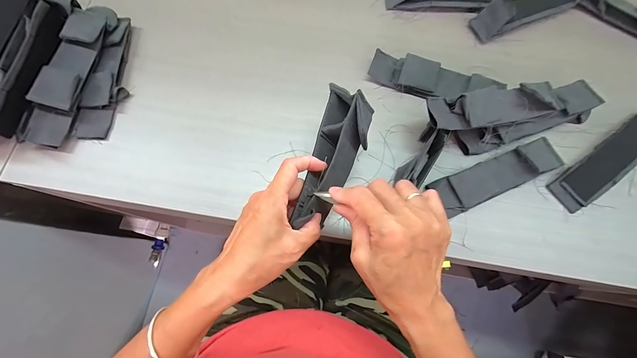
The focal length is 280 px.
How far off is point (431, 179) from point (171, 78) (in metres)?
0.418

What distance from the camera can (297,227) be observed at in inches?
10.39

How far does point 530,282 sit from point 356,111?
0.828 m

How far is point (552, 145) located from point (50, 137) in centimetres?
67.6

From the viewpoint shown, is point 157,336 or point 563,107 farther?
point 563,107

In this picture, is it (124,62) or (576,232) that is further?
(124,62)

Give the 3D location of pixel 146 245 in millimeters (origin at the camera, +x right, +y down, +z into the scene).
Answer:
(-491, 190, 806)

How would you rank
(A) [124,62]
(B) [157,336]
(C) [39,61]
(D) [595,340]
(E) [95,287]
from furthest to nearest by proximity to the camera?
(D) [595,340] > (E) [95,287] > (A) [124,62] > (C) [39,61] > (B) [157,336]

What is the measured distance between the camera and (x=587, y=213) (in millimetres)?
370

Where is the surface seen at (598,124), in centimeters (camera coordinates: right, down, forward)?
(40.6, -7.9, 41.0)

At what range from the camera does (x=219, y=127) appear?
1.436ft

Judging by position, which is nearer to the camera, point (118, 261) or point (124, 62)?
point (124, 62)

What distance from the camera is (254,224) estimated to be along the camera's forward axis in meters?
0.242

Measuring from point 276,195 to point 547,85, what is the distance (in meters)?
0.416

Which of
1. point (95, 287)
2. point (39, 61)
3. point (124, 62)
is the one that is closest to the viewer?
point (39, 61)

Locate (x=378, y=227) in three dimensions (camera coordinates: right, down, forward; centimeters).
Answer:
(4.6, 3.7, 21.6)

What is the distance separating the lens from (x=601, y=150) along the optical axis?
0.389 meters

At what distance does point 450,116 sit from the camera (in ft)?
1.170

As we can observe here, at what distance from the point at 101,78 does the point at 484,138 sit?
54.1 centimetres

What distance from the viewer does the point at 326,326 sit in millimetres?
317

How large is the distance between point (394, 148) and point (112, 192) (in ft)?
1.291

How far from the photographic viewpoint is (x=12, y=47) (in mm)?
356

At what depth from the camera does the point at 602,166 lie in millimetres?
377
